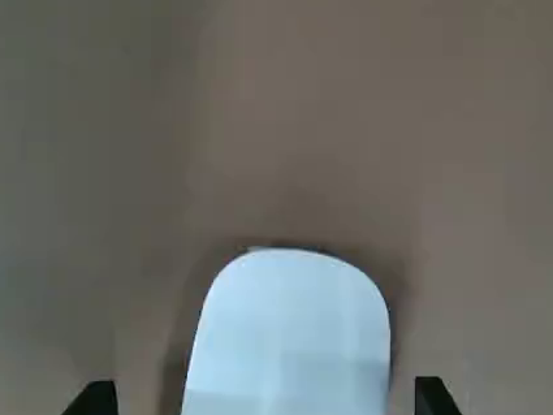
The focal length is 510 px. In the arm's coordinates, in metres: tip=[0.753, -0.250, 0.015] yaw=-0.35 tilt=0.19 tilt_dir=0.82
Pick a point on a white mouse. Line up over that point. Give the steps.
White mouse: at (285, 367)
Going straight down, the gripper lands at: (270, 382)
Error right in the image ≈ 0.005 m
Error up in the image ≈ 0.008 m
Image right, in the arm's axes = (cos(yaw), sin(yaw)) = (cos(-0.35), sin(-0.35)) = (0.939, -0.343)
Image up, in the arm's axes = (-sin(yaw), cos(yaw)) = (0.343, 0.939)
Move = error right × image right + error up × image up = 0.005 × (0.939, -0.343) + 0.008 × (0.343, 0.939) = (0.007, 0.006) m
Target = tip + move = (0.753, -0.250) + (0.007, 0.006) = (0.760, -0.244) m
Distance to move = √(0.007² + 0.006²) = 0.009 m
Lined up already (within 0.02 m)? 0.009 < 0.02, so yes
